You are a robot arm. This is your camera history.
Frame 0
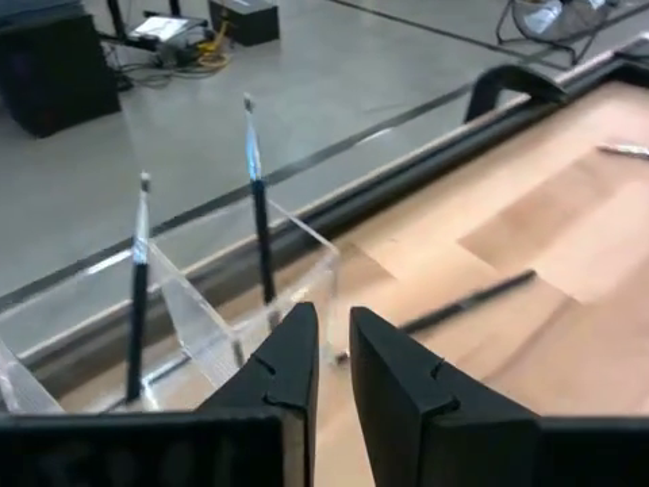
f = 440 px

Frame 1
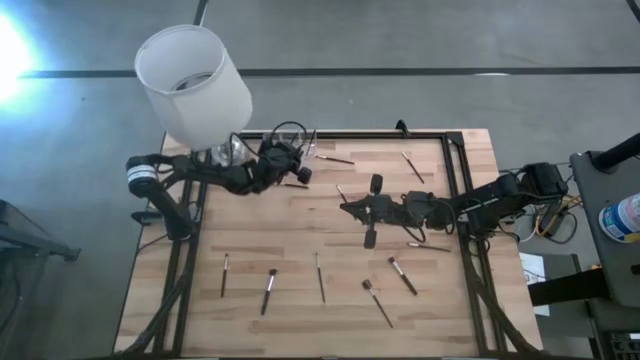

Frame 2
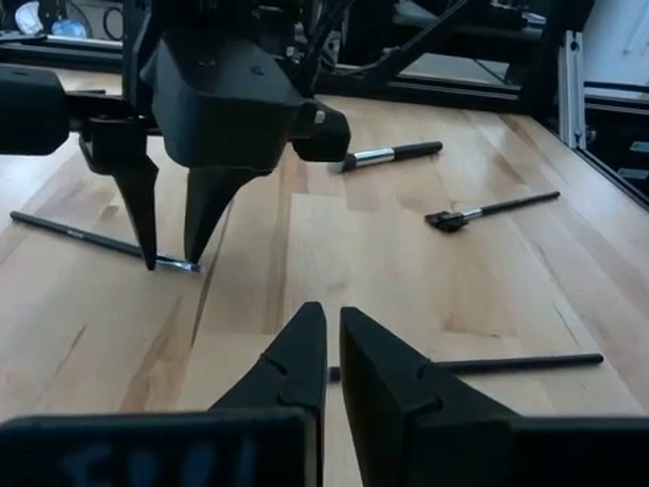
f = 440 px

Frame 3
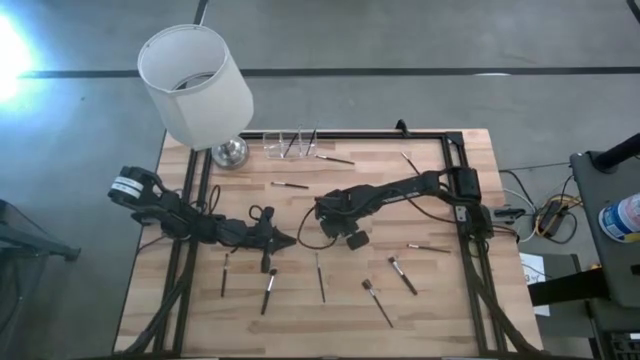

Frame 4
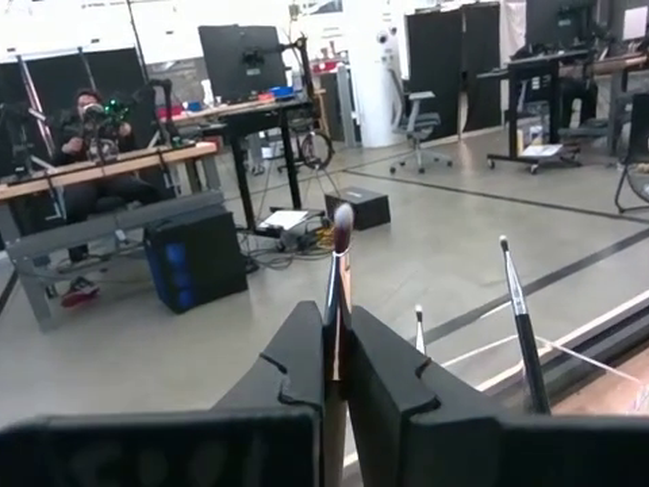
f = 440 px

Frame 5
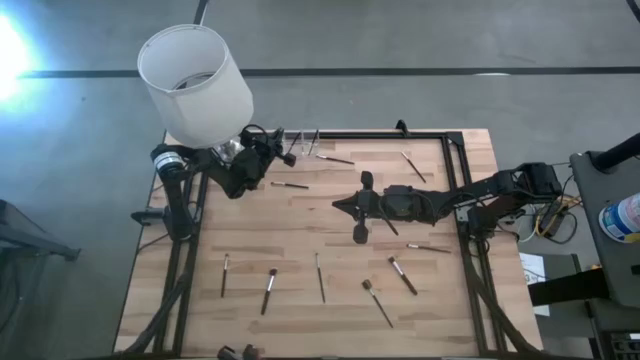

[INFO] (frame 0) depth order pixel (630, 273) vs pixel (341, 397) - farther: pixel (630, 273)
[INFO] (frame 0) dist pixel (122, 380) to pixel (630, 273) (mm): 305
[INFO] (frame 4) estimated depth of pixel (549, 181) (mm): 3527
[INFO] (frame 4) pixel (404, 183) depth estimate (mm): 4170
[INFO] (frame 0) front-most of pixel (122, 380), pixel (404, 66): pixel (122, 380)
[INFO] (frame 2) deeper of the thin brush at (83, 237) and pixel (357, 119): pixel (357, 119)
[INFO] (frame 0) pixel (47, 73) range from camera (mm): 1912
